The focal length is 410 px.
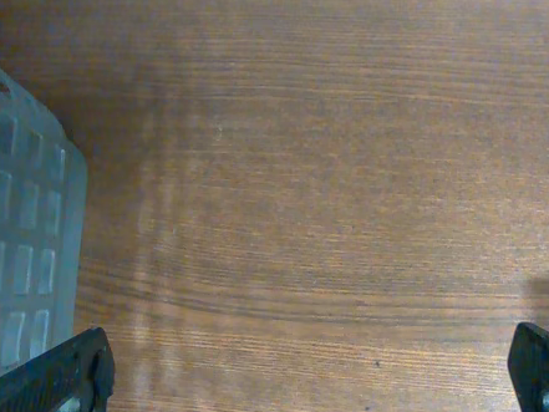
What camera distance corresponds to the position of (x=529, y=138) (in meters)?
0.277

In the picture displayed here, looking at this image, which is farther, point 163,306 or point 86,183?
point 86,183

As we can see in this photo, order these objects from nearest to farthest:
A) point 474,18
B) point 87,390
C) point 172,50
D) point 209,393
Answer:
point 87,390 → point 209,393 → point 474,18 → point 172,50

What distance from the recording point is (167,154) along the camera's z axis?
32.2 cm

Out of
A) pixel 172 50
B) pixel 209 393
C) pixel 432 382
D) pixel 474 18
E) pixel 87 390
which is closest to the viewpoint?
pixel 87 390

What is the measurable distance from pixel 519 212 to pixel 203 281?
0.751ft

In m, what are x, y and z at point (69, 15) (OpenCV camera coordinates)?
(-0.178, -0.166, 0.367)

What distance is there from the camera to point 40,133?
0.877 ft

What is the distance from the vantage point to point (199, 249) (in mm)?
301

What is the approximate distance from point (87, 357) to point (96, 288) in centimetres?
23.4

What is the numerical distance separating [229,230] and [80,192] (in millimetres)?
117

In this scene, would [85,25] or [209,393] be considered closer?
[209,393]

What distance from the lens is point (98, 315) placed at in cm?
30.2

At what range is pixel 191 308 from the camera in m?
0.292

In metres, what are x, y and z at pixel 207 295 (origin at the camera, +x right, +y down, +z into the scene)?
(-0.047, 0.063, 0.292)

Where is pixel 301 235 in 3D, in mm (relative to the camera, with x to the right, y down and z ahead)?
(20, 21, 290)

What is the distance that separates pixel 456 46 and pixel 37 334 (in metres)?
0.353

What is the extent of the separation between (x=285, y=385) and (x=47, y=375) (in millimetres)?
215

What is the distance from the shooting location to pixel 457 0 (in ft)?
1.018

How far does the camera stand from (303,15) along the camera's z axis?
0.330 metres

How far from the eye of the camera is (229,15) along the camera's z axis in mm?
342

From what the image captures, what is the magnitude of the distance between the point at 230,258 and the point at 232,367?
7.4 centimetres

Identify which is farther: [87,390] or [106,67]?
[106,67]
